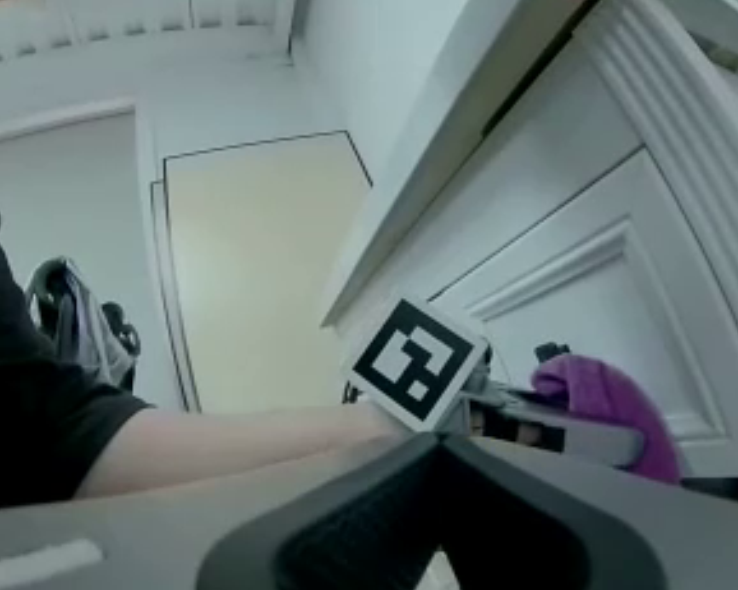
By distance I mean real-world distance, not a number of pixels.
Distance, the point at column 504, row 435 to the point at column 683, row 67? around 9.5 inches
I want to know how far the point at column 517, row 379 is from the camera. around 15.2 inches
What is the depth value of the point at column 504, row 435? around 8.5 inches
